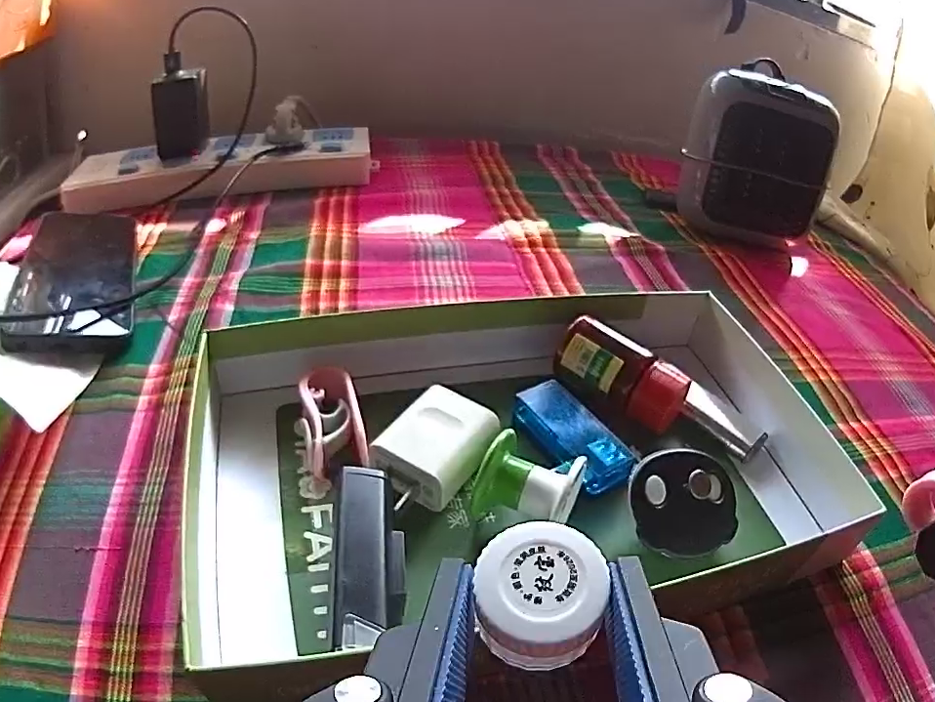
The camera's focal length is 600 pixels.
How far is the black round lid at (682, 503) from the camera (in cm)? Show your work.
True span ≈ 4.1 cm
Edge pixels: (675, 448), (690, 557)
Span in pixels = √((690 − 675)² + (557 − 448)²) = 110 px
Distance from the camera = focal length × true span / span in pixels = 600 × 4.1 / 110 = 22.4 cm
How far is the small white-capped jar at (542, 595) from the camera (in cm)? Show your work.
True span ≈ 3.0 cm
Edge pixels: (542, 520), (542, 671)
Span in pixels = 671 − 520 = 151 px
Distance from the camera = focal length × true span / span in pixels = 600 × 3.0 / 151 = 11.9 cm
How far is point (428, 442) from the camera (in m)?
0.212
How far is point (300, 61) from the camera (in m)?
0.468
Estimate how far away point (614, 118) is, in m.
0.543
